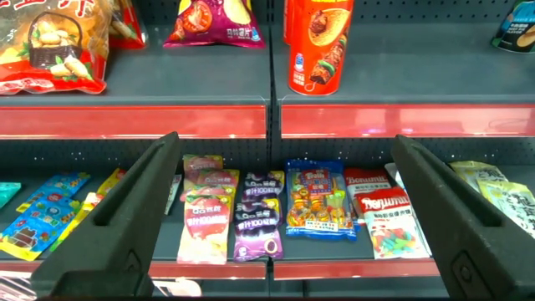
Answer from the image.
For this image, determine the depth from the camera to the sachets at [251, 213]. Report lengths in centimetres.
The camera is 68.1 cm from the sachets at [251, 213].
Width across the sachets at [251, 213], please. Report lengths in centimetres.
That'd be about 11.4 cm.
